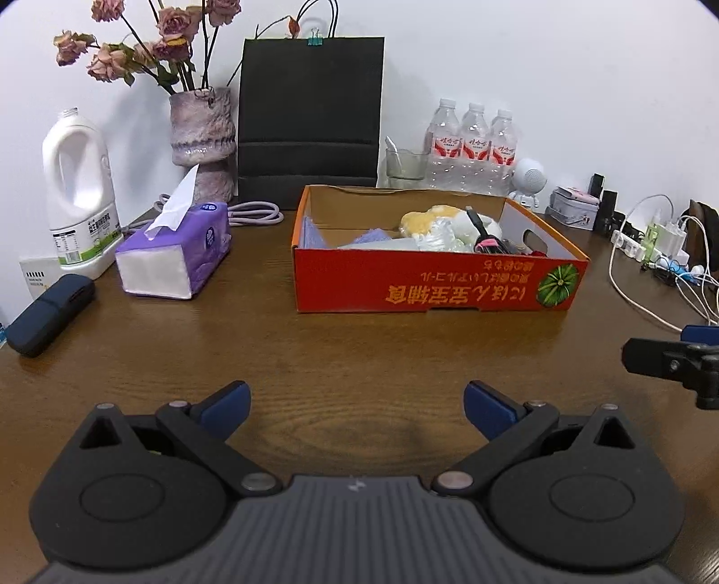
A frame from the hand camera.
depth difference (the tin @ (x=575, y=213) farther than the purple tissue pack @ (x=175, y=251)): 13.4 inches
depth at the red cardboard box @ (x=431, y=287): 12.6 inches
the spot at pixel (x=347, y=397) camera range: 9.7 inches
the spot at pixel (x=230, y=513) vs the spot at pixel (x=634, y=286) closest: The spot at pixel (x=230, y=513)
